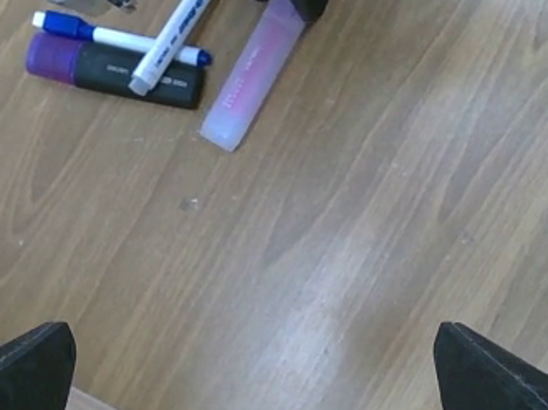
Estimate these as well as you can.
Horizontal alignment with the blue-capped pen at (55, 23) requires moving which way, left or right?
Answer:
left
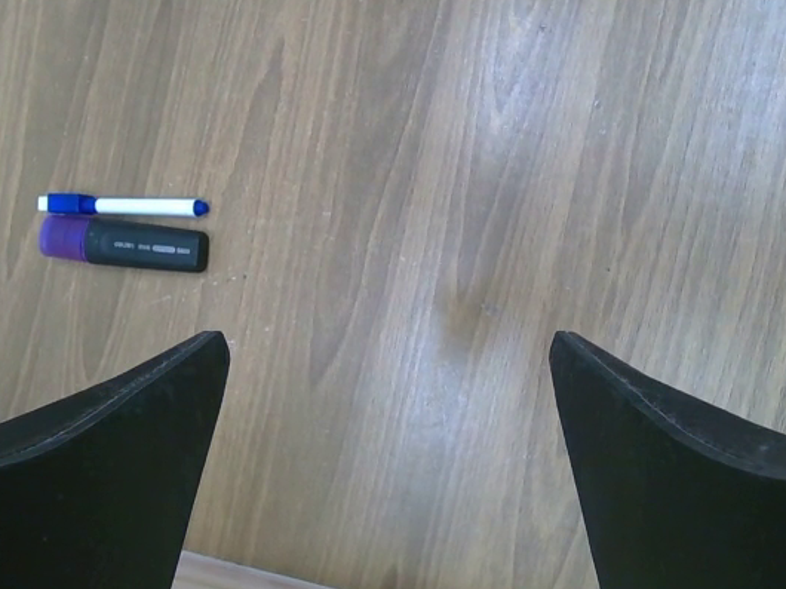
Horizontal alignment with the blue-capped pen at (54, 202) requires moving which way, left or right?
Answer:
left
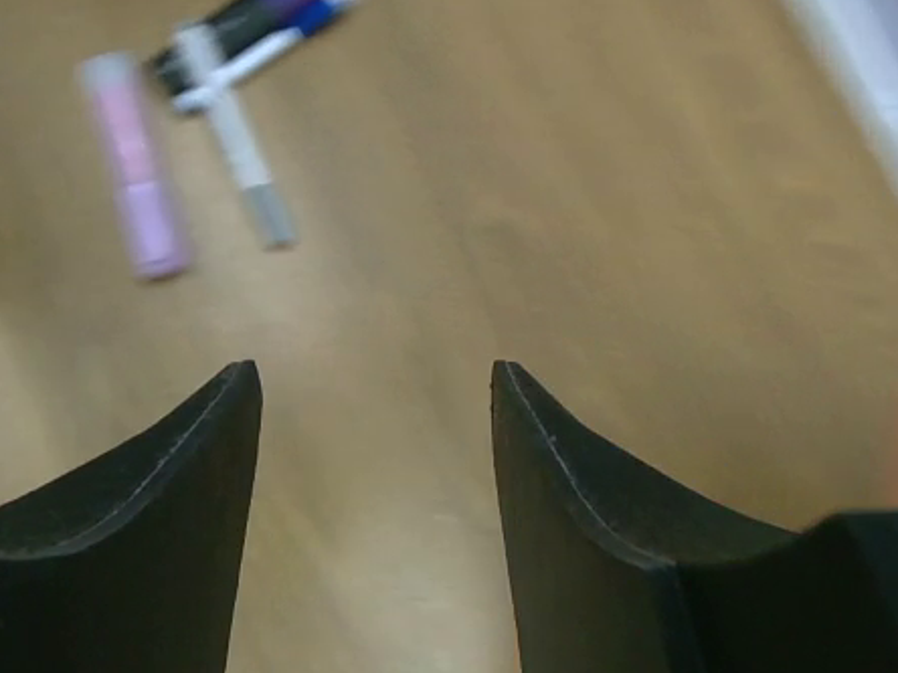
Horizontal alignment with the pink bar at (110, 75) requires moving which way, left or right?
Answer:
left
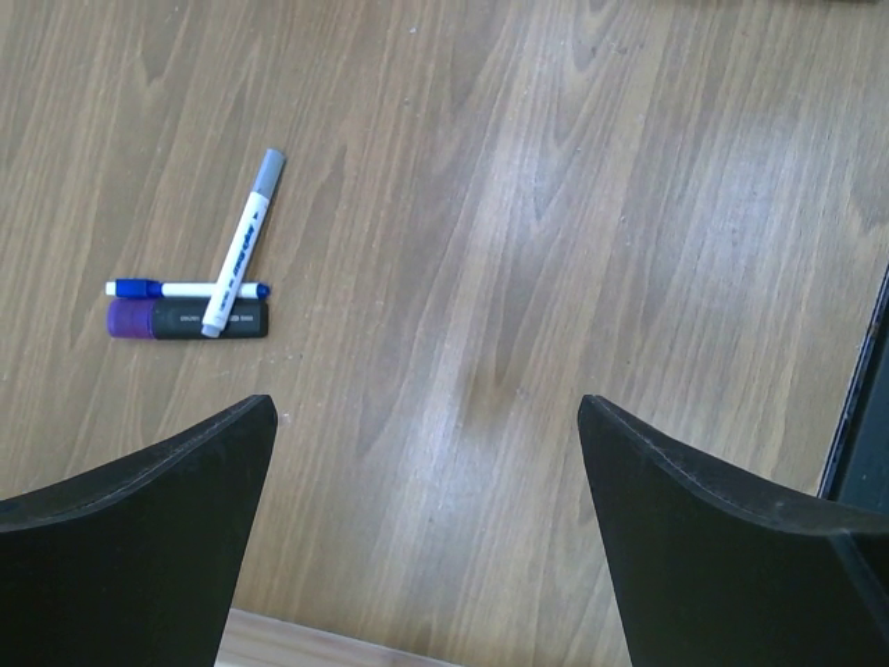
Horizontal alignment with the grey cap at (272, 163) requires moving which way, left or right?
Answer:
left
